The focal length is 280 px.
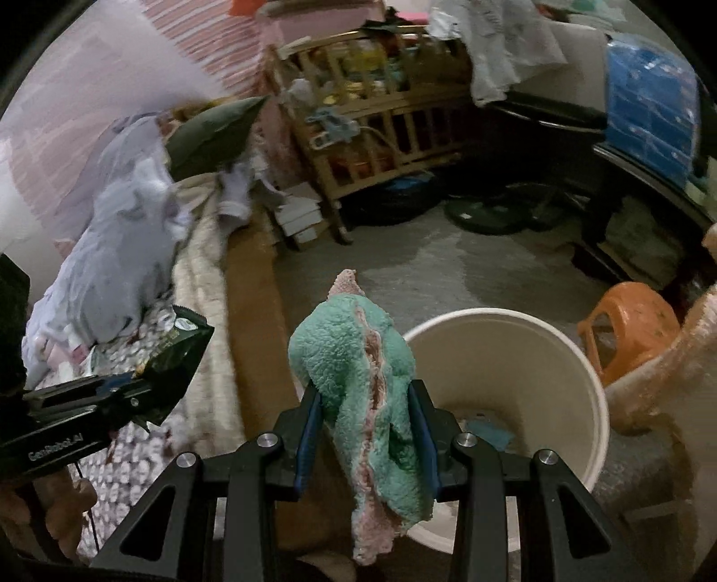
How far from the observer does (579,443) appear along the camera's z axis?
0.680ft

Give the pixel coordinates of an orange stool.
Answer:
(632, 331)

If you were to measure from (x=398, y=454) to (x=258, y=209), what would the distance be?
53.3 centimetres

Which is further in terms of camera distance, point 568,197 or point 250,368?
point 568,197

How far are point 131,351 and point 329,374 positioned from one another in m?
0.448

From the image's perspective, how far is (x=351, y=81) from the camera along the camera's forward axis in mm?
683

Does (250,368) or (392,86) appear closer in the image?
(250,368)

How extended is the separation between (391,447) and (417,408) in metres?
0.020

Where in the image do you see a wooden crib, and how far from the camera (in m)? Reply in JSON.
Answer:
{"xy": [381, 143], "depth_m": 0.884}

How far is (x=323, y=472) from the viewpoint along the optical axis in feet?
0.537

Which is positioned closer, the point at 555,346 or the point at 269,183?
the point at 555,346

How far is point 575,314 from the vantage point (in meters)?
0.631

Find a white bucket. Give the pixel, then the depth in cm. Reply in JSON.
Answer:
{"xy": [560, 358], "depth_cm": 25.8}

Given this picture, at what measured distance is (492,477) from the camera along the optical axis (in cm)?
5.8

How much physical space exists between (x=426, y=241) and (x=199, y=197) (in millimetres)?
815

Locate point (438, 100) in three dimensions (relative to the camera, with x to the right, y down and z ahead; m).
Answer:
(0.299, -0.835, 0.787)

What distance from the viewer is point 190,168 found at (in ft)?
1.164

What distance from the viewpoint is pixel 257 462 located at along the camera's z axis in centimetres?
6.6

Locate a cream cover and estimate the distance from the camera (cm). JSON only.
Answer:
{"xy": [202, 287], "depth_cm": 29.9}

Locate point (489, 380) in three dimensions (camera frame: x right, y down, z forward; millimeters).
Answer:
(198, 96, 383)

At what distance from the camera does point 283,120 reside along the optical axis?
1.116 m
